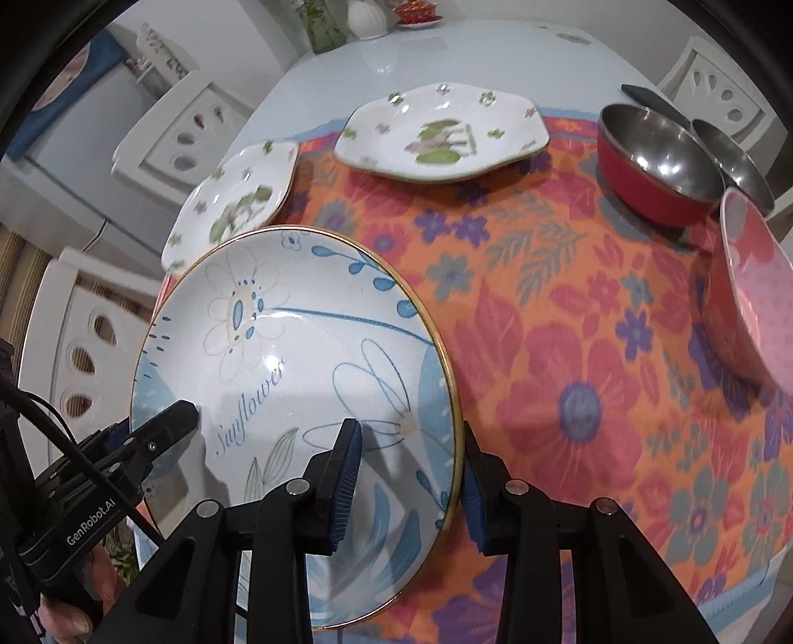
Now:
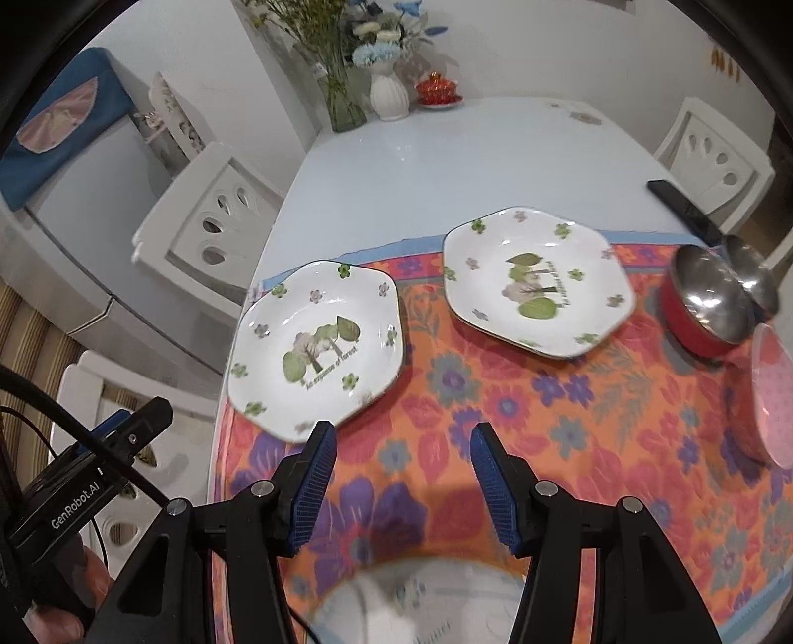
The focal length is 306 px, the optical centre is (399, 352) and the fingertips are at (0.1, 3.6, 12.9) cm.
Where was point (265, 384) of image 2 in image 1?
[192, 247]
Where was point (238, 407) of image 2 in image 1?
[166, 268]
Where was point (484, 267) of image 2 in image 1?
[395, 131]
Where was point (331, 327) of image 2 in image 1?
[252, 195]
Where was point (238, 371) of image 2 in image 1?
[173, 241]
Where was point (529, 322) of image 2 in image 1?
[422, 167]
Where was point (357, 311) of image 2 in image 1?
[273, 178]
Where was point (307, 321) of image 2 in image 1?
[235, 194]
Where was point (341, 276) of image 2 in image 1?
[265, 152]
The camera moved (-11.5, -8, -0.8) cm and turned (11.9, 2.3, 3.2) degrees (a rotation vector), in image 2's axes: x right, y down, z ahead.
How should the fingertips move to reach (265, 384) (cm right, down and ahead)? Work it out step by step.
Same point in image 1: (192, 247)
Lens distortion: too large to triangulate
Estimated depth ~ 29.2 cm
Right of the camera ~ -13.7 cm
Down from the camera ~ 3.3 cm
From the fingertips = (right, down, depth) - fingertips = (-13.7, 3.3, 29.2) - (0.1, 3.6, 12.9) = (-13.8, -0.3, 16.3) cm
Would closing now pinch that exact spot? no
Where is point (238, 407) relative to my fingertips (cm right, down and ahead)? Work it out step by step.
Same point in image 1: (166, 268)
Lens distortion: too large to triangulate
Estimated depth ~ 25.8 cm
Right of the camera ~ -15.3 cm
Down from the camera ~ 5.3 cm
From the fingertips = (right, down, depth) - fingertips = (-15.3, 5.3, 25.8) - (0.1, 3.6, 12.9) = (-15.4, 1.7, 12.9) cm
Would closing now pinch that exact spot? no
